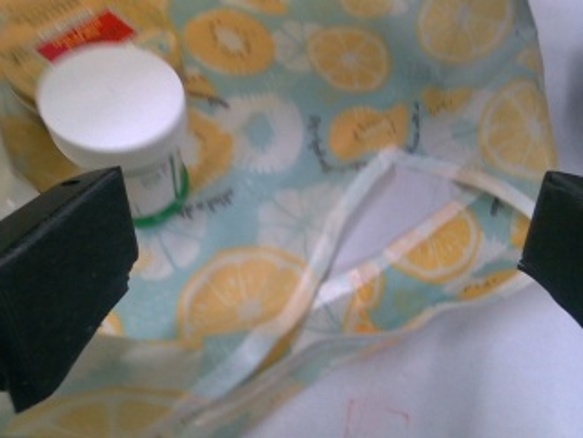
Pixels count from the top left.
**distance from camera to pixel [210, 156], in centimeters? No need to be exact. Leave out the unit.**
18

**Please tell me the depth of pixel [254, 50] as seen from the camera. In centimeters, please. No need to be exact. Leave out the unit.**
21

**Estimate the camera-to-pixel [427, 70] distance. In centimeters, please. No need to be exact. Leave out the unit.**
22

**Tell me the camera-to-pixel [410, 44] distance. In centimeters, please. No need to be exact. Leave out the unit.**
22

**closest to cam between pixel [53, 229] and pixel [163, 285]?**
pixel [53, 229]

